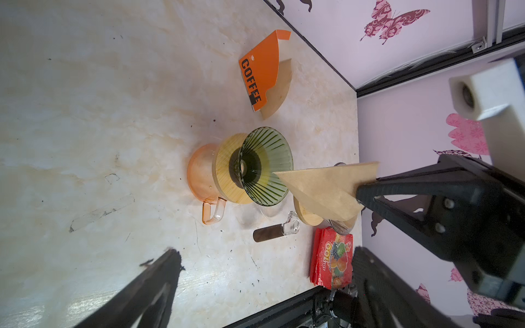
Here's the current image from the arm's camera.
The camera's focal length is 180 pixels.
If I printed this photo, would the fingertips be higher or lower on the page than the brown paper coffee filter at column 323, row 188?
The fingertips are lower in the photo.
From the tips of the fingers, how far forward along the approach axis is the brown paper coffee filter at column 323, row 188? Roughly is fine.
Roughly 9 cm.
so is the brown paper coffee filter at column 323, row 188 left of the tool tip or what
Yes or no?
no
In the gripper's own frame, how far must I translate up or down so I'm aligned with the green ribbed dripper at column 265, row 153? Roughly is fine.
Move the gripper 3 cm down.
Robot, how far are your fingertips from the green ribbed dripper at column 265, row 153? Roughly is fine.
My estimate: 19 cm.
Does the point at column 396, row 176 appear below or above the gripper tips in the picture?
The point at column 396, row 176 appears above the gripper tips in the picture.
